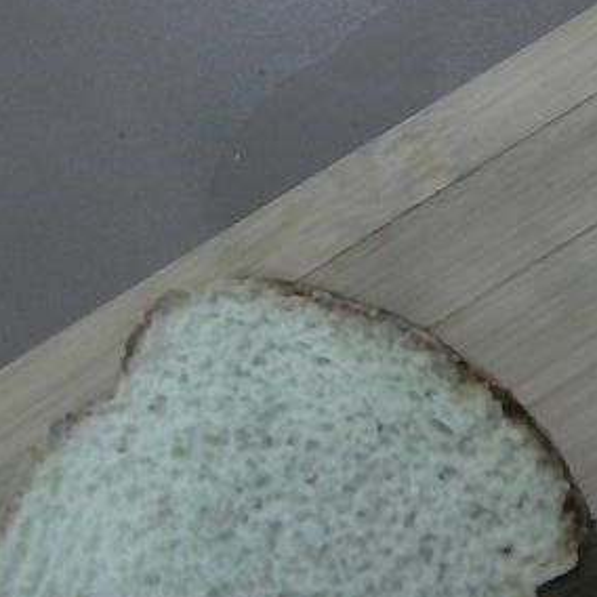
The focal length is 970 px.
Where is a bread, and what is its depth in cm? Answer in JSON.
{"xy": [303, 497], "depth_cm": 17.2}
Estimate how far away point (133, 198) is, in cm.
23.5
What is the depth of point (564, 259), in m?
0.187
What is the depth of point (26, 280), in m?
0.234
